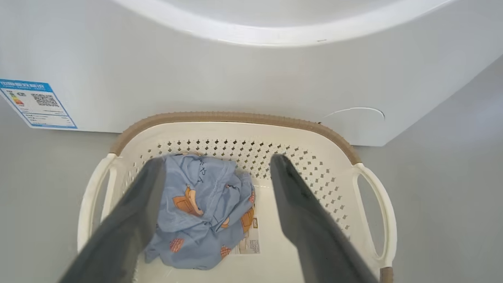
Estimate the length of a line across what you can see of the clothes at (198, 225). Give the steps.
Actual size ≈ 13.5 cm
Edge pixels: (194, 268), (206, 155)
Apparent size = √((206 − 194)² + (268 − 155)²) = 114 px
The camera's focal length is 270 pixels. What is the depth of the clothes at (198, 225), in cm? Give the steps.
Depth = focal length × actual size / apparent size = 270 × 13.5 / 114 = 32.0 cm
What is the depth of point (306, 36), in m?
0.26
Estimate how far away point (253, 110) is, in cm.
35.9
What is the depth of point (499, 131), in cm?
53.9
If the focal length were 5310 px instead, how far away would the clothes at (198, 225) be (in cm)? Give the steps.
Depth = focal length × actual size / apparent size = 5310 × 13.5 / 114 = 628.8 cm
